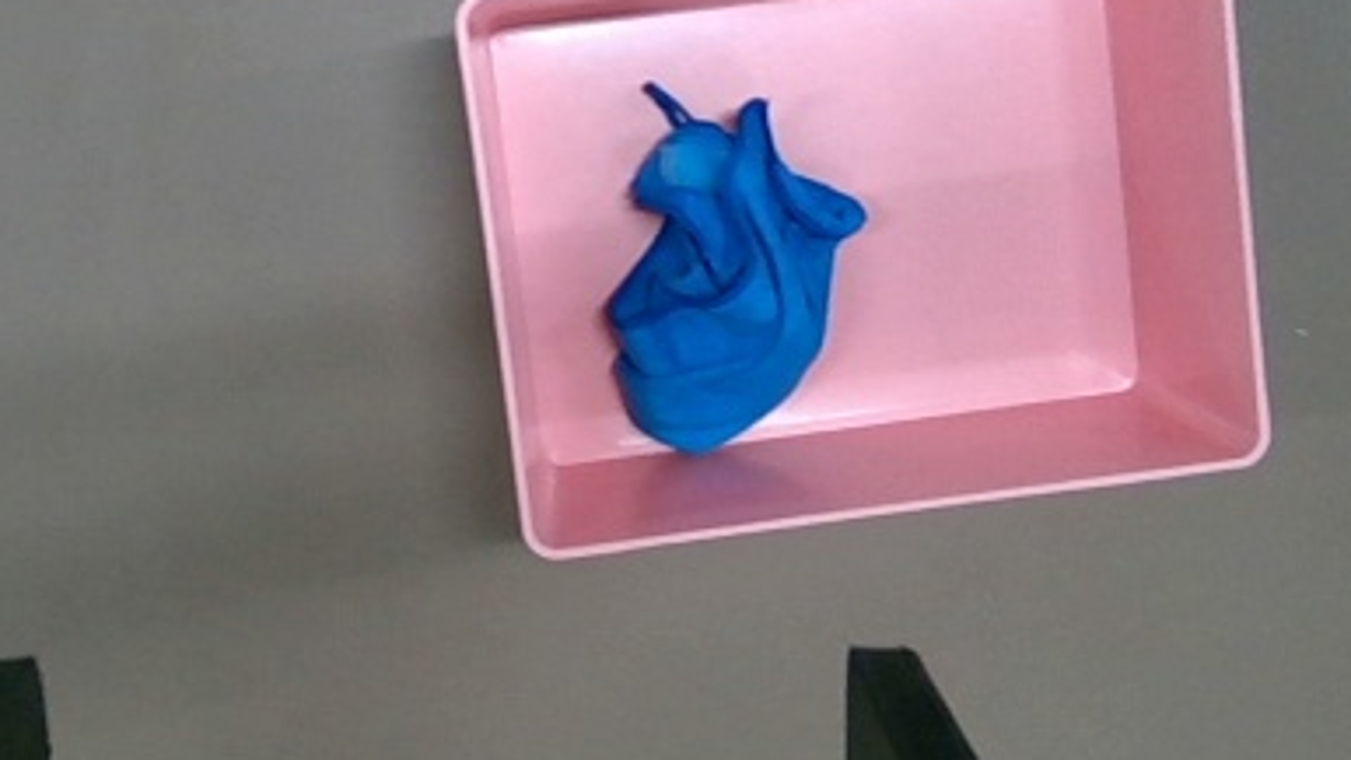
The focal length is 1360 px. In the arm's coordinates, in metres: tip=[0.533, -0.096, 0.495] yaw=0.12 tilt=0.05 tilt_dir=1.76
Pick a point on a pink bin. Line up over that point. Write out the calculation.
Pink bin: at (502, 320)
Going straight down, the gripper lands at: (508, 251)
Gap right in the image ≈ -0.002 m
Gap up in the image ≈ -0.024 m
Image right, in the arm's axes = (cos(yaw), sin(yaw)) = (cos(0.12), sin(0.12)) = (0.993, 0.120)
Image up, in the arm's axes = (-sin(yaw), cos(yaw)) = (-0.120, 0.993)
Move = gap right × image right + gap up × image up = -0.002 × (0.993, 0.120) + (-0.024) × (-0.120, 0.993) = (0.001, -0.024) m
New position = tip + move = (0.533, -0.096) + (0.001, -0.024) = (0.534, -0.120) m
Distance to move = √(0.001² + (-0.024)²) = 0.024 m
Lined up before the move (within 0.02 m)? 0.024 ≥ 0.02, so no
